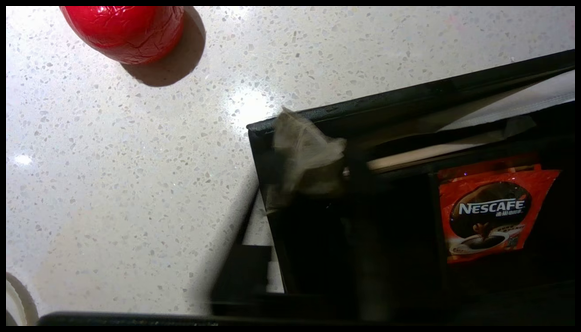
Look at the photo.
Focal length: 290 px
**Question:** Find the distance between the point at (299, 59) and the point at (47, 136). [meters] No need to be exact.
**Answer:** 0.21 m

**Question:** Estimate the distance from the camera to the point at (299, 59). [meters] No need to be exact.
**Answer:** 0.22 m

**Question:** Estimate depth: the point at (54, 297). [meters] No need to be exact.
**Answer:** 0.23 m

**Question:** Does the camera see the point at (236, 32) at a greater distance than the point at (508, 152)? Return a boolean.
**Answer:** True

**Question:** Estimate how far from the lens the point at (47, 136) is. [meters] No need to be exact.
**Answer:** 0.23 m

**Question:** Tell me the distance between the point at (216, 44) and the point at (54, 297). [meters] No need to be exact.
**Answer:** 0.24 m

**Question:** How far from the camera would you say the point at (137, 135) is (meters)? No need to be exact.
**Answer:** 0.22 m

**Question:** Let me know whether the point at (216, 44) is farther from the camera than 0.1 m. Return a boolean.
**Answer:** True

